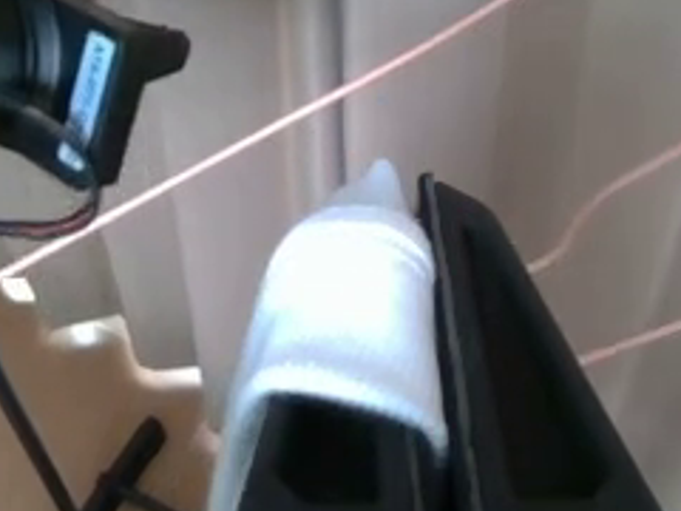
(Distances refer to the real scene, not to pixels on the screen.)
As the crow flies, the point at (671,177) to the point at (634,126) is 5.4 centimetres.
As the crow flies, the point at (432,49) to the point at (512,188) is 14.9 centimetres.
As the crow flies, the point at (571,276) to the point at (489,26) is 27.4 centimetres.
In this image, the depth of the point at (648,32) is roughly 61.0 centimetres.
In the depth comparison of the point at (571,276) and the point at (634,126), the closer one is the point at (634,126).
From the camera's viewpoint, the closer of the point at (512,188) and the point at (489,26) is the point at (489,26).
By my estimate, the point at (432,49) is 70.0 centimetres from the camera.
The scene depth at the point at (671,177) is 69.7 centimetres.
